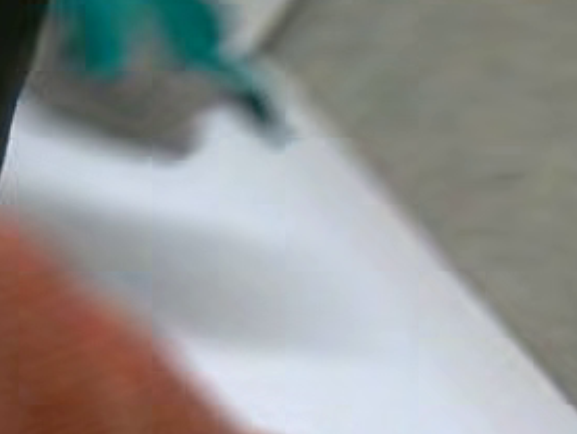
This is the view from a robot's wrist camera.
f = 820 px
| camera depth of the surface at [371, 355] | 0.503 metres |
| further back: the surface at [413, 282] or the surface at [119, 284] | the surface at [413, 282] |
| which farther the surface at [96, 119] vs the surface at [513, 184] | the surface at [513, 184] |
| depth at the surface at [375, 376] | 0.485 metres |
